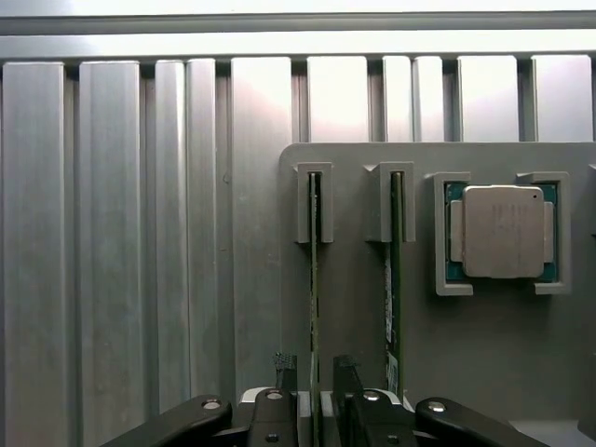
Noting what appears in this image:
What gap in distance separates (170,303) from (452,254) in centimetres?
14.1

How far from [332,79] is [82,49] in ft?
0.434

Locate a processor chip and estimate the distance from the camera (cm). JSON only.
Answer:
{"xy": [502, 231], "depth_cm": 16.9}

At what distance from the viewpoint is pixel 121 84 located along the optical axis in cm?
19.0

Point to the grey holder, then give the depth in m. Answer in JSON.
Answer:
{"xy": [353, 308], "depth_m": 0.182}

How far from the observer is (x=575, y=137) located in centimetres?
19.1

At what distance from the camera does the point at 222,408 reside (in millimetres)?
92

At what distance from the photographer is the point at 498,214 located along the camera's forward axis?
169 mm

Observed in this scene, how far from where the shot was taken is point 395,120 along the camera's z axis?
192 millimetres

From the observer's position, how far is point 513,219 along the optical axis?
169 mm

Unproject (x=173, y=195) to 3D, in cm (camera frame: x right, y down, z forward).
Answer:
(-6.4, -1.7, 19.0)

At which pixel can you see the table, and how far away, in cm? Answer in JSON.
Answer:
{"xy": [121, 233], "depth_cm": 18.9}

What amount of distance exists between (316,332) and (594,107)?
191 mm

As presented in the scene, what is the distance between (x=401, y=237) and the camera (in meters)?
0.157

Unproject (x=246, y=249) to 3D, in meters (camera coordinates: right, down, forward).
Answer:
(-0.026, 0.011, 0.188)

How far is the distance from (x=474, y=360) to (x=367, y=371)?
5.4 cm

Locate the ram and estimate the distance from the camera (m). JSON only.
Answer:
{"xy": [314, 270], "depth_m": 0.159}

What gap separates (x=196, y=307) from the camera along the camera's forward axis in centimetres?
18.8
